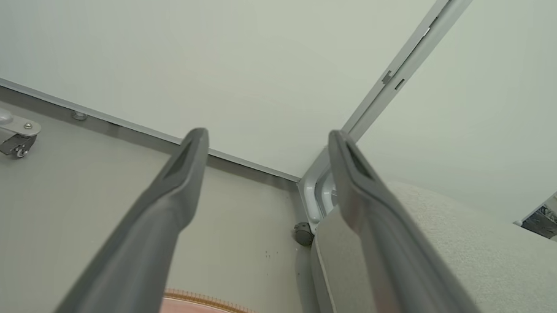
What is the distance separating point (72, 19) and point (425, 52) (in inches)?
33.25

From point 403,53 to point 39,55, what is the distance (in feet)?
2.884

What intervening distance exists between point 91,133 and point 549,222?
1877 millimetres

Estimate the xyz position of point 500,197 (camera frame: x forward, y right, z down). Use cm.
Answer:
(122.3, 86.0, 15.7)

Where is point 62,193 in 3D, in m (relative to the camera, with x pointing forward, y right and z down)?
(0.618, -0.461, 0.080)

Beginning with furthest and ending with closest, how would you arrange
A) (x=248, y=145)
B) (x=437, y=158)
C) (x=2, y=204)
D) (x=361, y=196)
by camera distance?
(x=437, y=158), (x=248, y=145), (x=2, y=204), (x=361, y=196)

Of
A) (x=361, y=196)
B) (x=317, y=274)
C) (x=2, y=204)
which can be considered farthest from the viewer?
(x=317, y=274)

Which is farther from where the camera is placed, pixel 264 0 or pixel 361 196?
pixel 264 0

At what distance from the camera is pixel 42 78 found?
64.6cm

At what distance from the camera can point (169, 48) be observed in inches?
25.86

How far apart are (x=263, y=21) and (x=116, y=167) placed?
0.511 m

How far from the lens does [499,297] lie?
48.8 centimetres

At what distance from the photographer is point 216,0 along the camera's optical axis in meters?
0.608

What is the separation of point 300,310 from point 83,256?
1.552 ft

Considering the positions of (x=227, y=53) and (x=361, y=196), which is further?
(x=227, y=53)

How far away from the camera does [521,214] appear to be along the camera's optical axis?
4.365 ft

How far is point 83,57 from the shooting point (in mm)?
636

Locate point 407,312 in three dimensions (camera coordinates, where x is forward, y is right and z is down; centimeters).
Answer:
(5.9, 2.3, 2.8)

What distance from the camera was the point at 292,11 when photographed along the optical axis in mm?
652

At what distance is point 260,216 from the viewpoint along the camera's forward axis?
0.882 meters

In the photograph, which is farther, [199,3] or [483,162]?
[483,162]

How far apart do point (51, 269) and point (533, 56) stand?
1257 mm

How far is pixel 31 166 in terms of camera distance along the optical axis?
0.618 m
